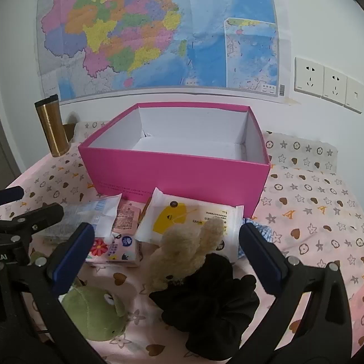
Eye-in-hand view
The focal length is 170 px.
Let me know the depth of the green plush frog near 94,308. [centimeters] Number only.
11.0
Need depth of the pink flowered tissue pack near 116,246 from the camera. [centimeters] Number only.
18.9
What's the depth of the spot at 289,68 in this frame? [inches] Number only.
11.0
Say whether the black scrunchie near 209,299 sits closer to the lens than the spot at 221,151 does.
yes
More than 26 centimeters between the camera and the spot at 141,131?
yes
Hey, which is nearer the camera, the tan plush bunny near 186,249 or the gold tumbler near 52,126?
tan plush bunny
